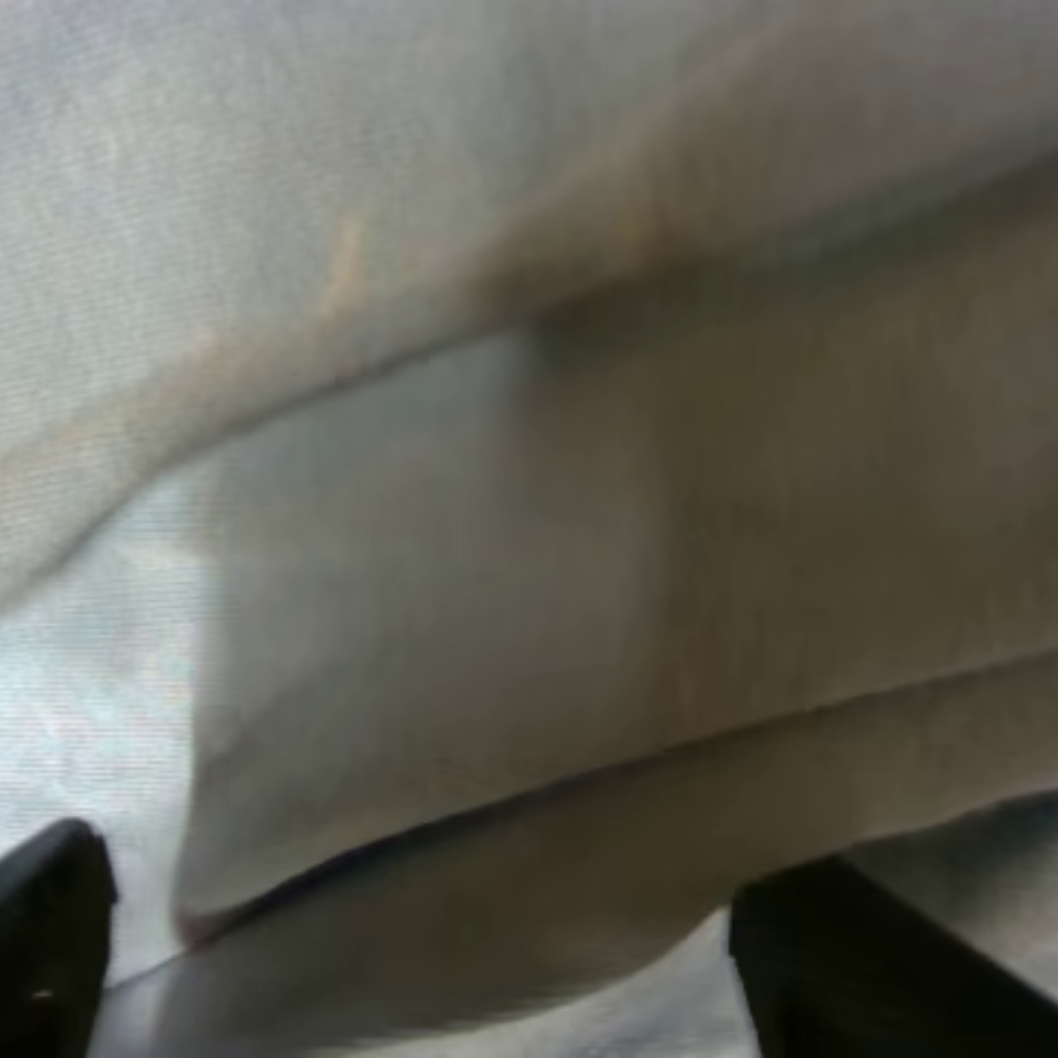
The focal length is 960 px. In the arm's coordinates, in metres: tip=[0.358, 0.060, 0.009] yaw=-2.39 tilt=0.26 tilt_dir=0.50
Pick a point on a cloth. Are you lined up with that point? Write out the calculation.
Cloth: at (601, 430)
Spot straight below the gripper: (446, 803)
Error right in the picture ≈ 0.014 m
Error up in the picture ≈ 0.043 m
Picture right, in the arm's axes = (cos(yaw), sin(yaw)) = (cos(-2.39), sin(-2.39)) = (-0.731, -0.683)
Picture up, in the arm's axes = (-sin(yaw), cos(yaw)) = (0.683, -0.731)
Move = error right × picture right + error up × picture up = 0.014 × (-0.731, -0.683) + 0.043 × (0.683, -0.731) = (0.019, -0.041) m
New position = tip + move = (0.358, 0.060) + (0.019, -0.041) = (0.377, 0.019) m
Distance to move = √(0.019² + (-0.041)²) = 0.045 m
Lined up (within 0.02 m)? 0.045 ≥ 0.02, so no
